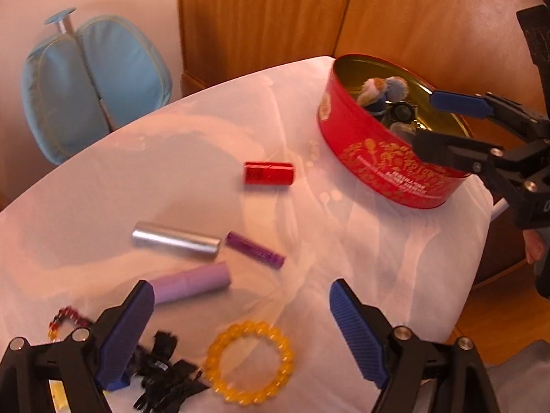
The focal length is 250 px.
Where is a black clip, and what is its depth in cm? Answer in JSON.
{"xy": [166, 382], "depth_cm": 14.7}
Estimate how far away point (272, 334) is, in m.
0.196
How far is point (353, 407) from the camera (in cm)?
16.4
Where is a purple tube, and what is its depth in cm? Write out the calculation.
Pixel: (194, 282)
Edges: (187, 270), (194, 296)
Apparent size = √((194 − 187)² + (296 − 270)²) = 27 px
Physical size ≈ 2.3 cm
Distance = focal length × physical size / apparent size = 250 × 2.3 / 27 = 21.3 cm
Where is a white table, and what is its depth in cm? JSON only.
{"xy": [385, 276], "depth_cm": 22.9}
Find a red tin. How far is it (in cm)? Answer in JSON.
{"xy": [377, 158], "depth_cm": 24.7}
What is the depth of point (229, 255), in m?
0.236
